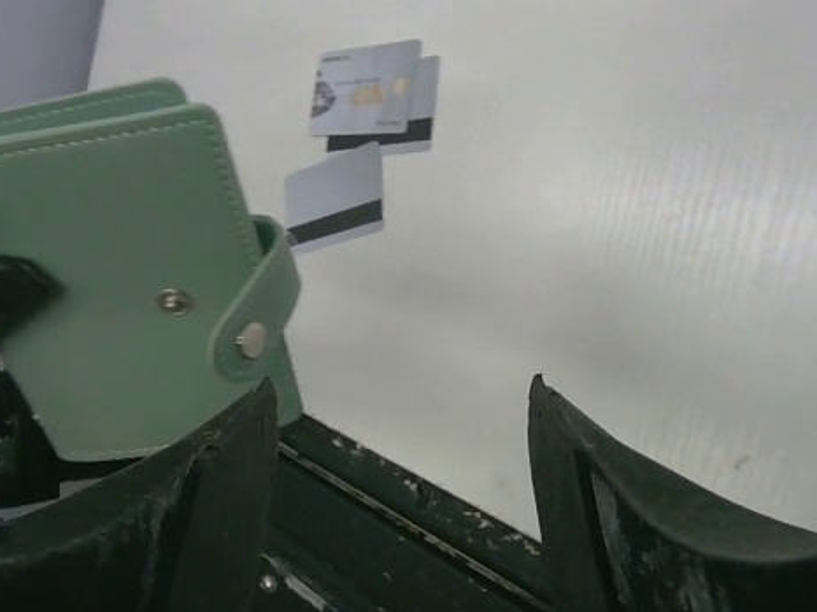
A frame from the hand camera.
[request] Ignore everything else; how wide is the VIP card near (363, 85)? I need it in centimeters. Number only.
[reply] 5.4
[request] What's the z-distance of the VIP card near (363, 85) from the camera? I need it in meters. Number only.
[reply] 0.414
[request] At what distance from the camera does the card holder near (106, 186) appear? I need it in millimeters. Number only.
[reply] 160
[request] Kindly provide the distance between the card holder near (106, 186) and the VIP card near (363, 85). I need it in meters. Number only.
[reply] 0.278
